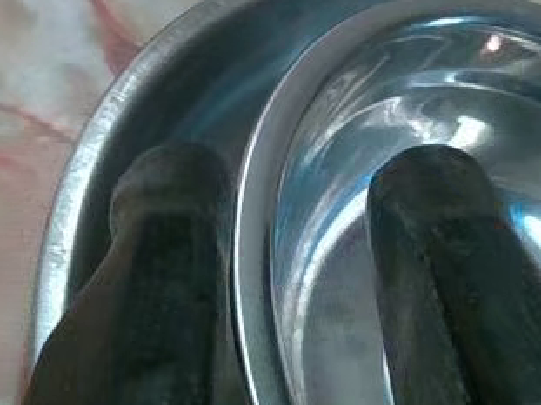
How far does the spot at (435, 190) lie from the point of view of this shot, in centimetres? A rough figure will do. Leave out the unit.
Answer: 9
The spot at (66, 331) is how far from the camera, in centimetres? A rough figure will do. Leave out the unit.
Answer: 7
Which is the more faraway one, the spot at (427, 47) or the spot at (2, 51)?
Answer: spot at (2, 51)
